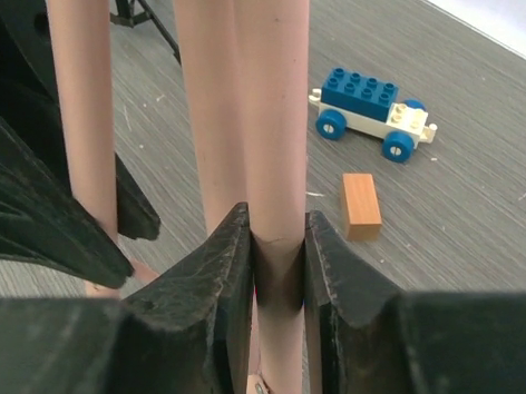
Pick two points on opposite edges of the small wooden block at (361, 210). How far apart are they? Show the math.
Actual size ~ 5.4 cm
Edges: (359, 174), (364, 240)
Apparent size = sqrt((364 - 359)**2 + (240 - 174)**2) = 66 px
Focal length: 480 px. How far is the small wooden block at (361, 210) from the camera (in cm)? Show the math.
Depth = focal length * actual size / apparent size = 480 * 5.4 / 66 = 39.3 cm
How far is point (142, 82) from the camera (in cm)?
49.7
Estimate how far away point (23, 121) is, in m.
0.150
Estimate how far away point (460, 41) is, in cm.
57.1
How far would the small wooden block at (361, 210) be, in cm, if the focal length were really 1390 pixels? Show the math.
Depth = focal length * actual size / apparent size = 1390 * 5.4 / 66 = 113.7 cm
